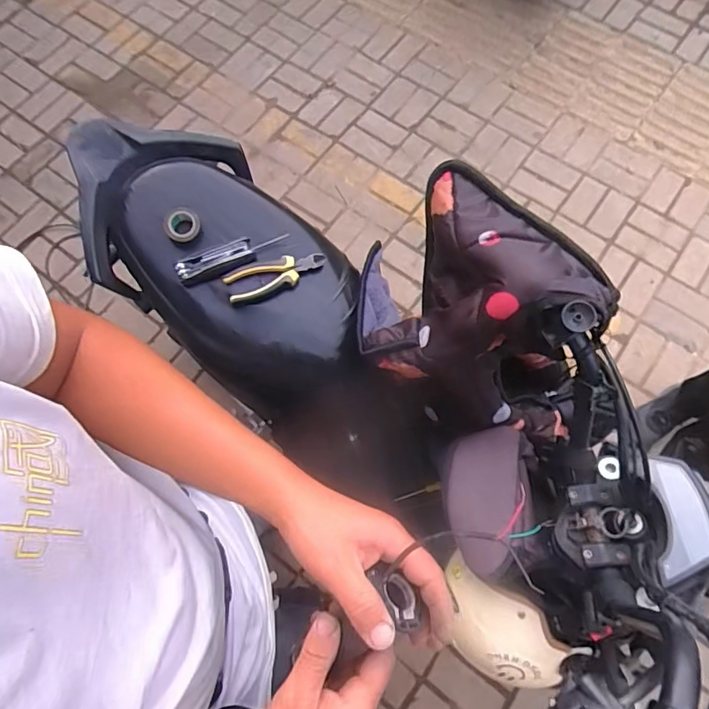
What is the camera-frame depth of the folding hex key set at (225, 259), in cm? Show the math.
Edges: (178, 276), (288, 235)
Real size parallel to the image plane: about 17.7 cm
Apparent size = sqrt((288 - 178)^2 + (276 - 235)^2) = 117 px
Focal length: about 490 px
Depth = focal length * real size / apparent size = 490 * 17.7 / 117 = 74.1 cm
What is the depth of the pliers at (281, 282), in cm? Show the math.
Edges: (226, 284), (324, 255)
Real size parallel to the image plane: about 15.4 cm
Apparent size = sqrt((324 - 226)^2 + (284 - 255)^2) = 102 px
Depth = focal length * real size / apparent size = 490 * 15.4 / 102 = 74.0 cm
